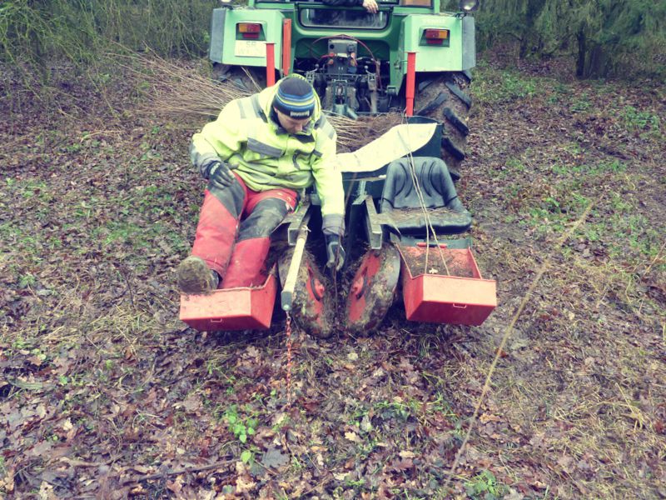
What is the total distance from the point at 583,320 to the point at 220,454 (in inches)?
90.5

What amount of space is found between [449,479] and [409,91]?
2.86 m

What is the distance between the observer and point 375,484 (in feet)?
7.39

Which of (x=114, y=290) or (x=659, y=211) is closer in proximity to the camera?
(x=114, y=290)

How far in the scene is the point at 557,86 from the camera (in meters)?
8.15

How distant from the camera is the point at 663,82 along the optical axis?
747 cm

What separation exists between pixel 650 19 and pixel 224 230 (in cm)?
626

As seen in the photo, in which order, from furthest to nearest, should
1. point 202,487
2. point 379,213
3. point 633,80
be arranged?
point 633,80 > point 379,213 > point 202,487

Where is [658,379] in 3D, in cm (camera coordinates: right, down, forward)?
(175, 69, 291)

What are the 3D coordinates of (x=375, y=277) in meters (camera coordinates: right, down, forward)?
(0.23, 0.15, 2.95)

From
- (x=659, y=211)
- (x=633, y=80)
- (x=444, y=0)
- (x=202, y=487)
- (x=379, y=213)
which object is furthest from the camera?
(x=444, y=0)

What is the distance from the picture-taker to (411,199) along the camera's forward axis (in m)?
3.63

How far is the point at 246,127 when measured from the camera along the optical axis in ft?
10.3

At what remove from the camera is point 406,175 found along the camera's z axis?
11.9ft

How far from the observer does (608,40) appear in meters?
7.06

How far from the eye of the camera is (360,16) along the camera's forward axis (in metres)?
4.68

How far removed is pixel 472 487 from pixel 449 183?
1.99 metres

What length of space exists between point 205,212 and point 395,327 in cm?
125

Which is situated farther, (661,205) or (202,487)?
(661,205)

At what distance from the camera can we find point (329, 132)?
10.8ft

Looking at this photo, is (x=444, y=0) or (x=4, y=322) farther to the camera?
(x=444, y=0)

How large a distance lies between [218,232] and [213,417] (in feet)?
3.15

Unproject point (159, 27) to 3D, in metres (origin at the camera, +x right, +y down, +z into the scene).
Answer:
(-2.36, -3.02, 7.36)
